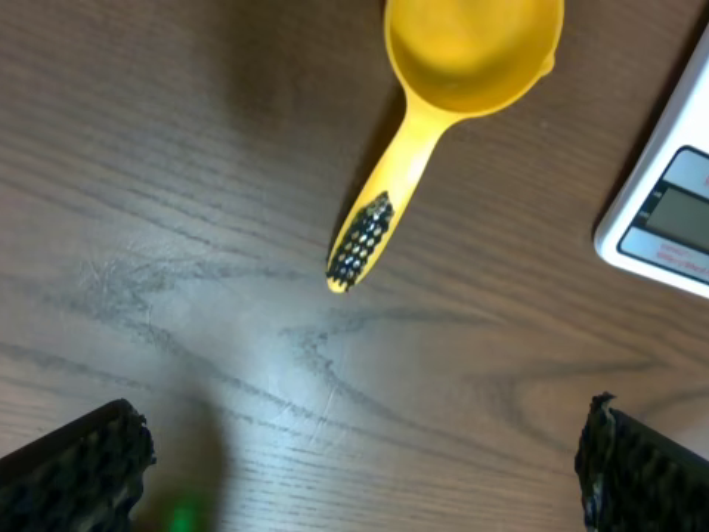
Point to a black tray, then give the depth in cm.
I can't find the black tray in this picture.

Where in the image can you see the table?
x=364, y=442

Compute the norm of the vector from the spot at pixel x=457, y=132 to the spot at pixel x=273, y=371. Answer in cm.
14.3 centimeters

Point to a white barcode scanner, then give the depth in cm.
I'd need a view that shows the white barcode scanner, and this one doesn't.

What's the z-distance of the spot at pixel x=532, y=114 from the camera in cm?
21.3 centimeters

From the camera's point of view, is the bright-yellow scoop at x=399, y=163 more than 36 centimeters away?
no

